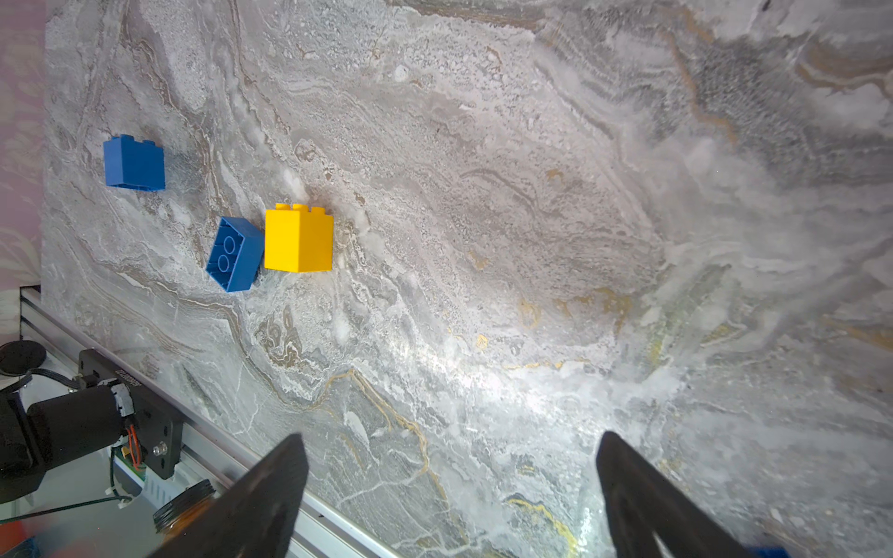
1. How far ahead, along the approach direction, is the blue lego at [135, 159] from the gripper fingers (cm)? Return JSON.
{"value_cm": 24.7}
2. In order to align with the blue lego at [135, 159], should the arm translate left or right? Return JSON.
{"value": "left"}
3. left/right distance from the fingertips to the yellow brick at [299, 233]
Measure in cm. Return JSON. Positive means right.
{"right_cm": -9.7}
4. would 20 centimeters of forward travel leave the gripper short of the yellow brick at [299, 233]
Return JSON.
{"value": false}
